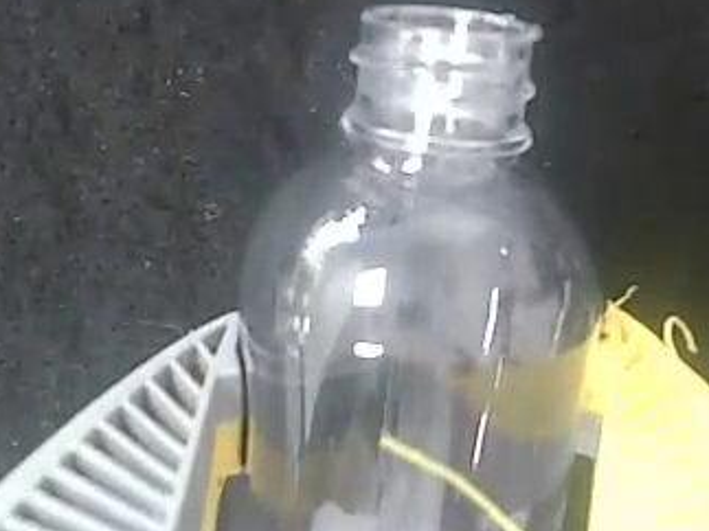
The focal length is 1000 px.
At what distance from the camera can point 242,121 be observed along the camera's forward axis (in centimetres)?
17.1

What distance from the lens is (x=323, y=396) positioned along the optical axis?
0.12 meters

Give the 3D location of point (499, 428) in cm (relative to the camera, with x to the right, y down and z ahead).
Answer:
(1.7, 1.9, 12.0)

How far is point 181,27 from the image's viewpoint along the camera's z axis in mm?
170

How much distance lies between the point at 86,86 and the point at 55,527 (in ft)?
0.31

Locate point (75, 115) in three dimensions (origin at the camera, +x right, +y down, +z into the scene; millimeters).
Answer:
(-48, -26, 174)

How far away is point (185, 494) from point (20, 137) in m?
0.09

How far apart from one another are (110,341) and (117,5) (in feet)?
0.19

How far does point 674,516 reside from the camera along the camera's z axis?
98 mm

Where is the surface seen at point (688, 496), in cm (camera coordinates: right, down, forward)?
(3.3, 2.3, 10.0)

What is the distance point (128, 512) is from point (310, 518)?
0.03 meters

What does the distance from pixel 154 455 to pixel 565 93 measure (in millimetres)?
95

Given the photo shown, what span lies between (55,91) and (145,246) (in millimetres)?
31

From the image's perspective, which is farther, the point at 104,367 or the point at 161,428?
the point at 104,367

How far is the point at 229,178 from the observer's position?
0.17 m

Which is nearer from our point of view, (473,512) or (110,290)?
(473,512)

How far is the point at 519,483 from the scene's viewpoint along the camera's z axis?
122 millimetres

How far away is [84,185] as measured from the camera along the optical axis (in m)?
0.17

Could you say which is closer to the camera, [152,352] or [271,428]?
[271,428]

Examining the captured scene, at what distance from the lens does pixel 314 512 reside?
12.3cm

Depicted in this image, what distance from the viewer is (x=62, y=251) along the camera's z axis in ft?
0.58
